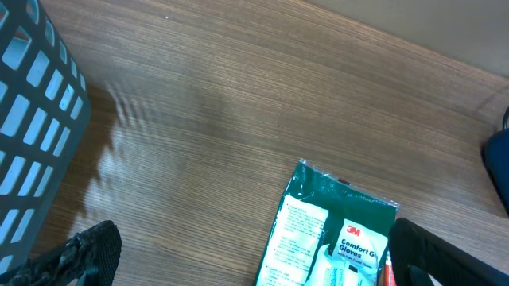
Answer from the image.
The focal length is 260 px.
teleop check: sideways distance from claw to the green package at (332, 221)? (in centimetres)
Answer:
right: 8.8 cm
how far forward must the claw go to be level with the green package at (332, 221)
(in centimetres)
Answer:
about 15.2 cm
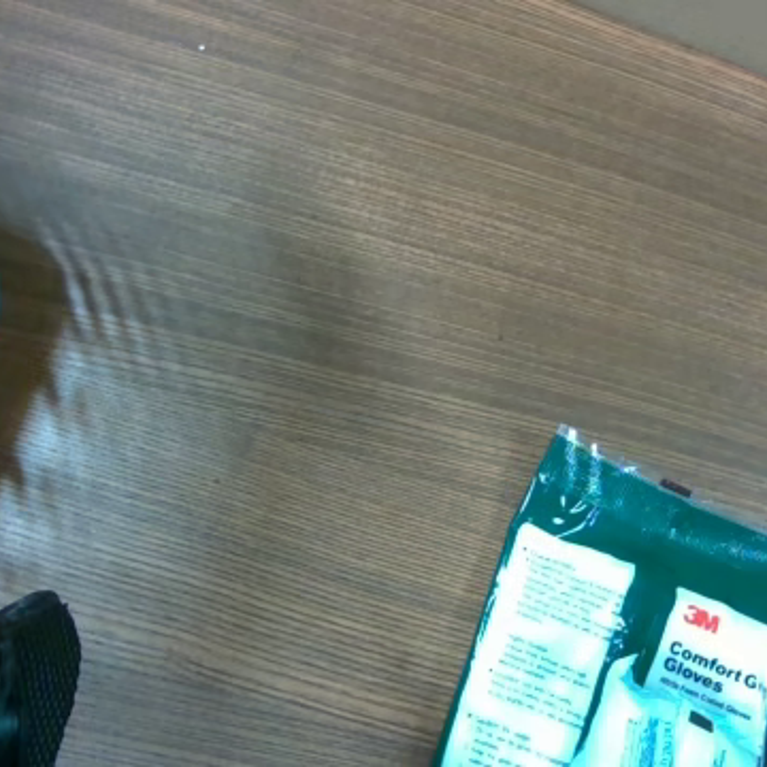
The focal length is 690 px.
teleop check: sideways distance from claw to the green package at (629, 667)? (in centimetres)
Answer:
right: 7.8 cm
how far forward must the claw go to be level with the green package at (629, 667)
(in centimetres)
Answer:
about 13.1 cm
